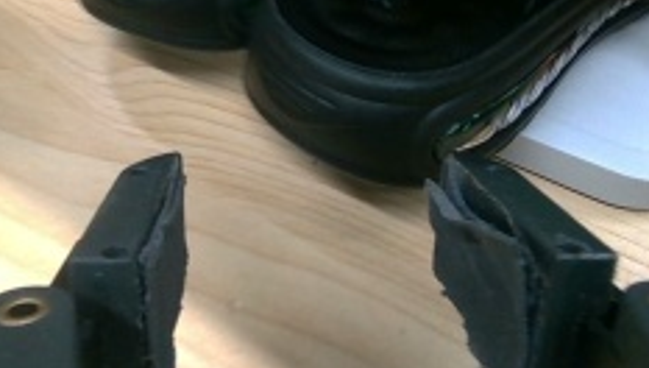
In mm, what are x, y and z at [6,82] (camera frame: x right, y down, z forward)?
(-109, -35, 195)

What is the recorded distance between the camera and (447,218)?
0.302 ft

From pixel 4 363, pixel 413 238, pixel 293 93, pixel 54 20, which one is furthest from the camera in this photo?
pixel 54 20

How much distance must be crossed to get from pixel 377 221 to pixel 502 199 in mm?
81

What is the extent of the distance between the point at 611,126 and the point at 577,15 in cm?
3.3

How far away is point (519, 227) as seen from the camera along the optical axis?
0.080 m

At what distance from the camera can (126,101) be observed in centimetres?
19.0

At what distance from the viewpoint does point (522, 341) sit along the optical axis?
7.8cm

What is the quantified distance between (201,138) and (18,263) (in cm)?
6.3

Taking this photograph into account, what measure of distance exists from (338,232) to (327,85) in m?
0.045

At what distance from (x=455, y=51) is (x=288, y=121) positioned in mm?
41

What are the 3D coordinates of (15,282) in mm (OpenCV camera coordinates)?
(-83, 27, 156)

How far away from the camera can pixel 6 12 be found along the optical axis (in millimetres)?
215

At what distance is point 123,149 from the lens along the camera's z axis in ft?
0.589

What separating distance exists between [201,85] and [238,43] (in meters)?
0.027

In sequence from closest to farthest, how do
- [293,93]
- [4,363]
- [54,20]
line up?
1. [4,363]
2. [293,93]
3. [54,20]

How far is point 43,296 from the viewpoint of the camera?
0.213ft

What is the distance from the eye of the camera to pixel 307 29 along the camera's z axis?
0.461 feet

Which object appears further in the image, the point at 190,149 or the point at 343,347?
the point at 190,149

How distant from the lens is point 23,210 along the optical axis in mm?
168

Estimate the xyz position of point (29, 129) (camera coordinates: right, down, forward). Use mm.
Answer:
(-94, -17, 184)

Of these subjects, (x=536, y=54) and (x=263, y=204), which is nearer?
(x=536, y=54)

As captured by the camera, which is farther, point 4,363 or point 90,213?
point 90,213
